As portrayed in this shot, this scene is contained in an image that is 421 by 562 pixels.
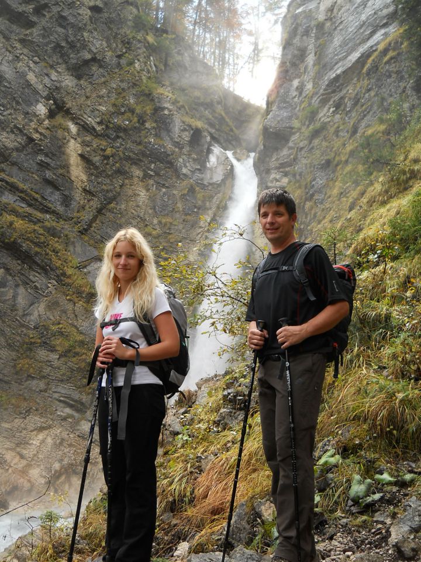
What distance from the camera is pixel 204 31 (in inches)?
1326

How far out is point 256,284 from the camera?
2684mm

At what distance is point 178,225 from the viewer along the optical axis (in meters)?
20.9

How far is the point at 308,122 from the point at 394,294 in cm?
1742

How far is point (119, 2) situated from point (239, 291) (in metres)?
22.8

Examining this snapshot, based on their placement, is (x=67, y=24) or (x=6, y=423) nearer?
(x=6, y=423)

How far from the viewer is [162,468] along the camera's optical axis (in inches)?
203

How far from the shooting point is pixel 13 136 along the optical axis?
58.2 ft

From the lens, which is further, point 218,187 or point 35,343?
point 218,187

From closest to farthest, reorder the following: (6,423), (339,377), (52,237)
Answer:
(339,377) < (6,423) < (52,237)

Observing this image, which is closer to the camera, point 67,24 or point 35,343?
point 35,343

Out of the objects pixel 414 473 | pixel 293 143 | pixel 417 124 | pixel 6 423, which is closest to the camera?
pixel 414 473

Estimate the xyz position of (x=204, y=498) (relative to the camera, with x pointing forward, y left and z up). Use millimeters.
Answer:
(4020, 59, -2081)

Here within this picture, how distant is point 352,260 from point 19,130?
53.5 feet

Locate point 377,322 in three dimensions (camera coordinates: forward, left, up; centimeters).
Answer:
(505, -201, -50)

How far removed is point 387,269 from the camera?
5680mm

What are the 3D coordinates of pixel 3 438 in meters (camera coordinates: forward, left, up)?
(14.38, 7.10, -5.38)

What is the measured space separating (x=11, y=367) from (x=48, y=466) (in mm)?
3886

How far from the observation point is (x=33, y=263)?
1675 centimetres

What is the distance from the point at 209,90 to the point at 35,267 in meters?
17.1

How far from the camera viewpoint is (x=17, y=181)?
1738 centimetres

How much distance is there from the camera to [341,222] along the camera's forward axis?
1201 cm

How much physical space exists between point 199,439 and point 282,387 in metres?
3.54
